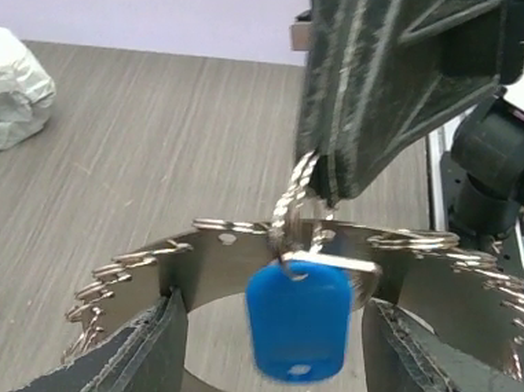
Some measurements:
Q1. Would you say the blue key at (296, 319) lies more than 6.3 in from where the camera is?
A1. no

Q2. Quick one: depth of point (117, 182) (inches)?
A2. Point (117, 182) sits about 23.9 in away.

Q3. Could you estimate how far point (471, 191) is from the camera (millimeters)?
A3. I'd estimate 511 mm.

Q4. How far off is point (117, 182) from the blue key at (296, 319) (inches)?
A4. About 20.3 in, straight-line.

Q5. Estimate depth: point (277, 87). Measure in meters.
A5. I'd say 0.723 m.

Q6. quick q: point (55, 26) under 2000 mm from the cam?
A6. yes

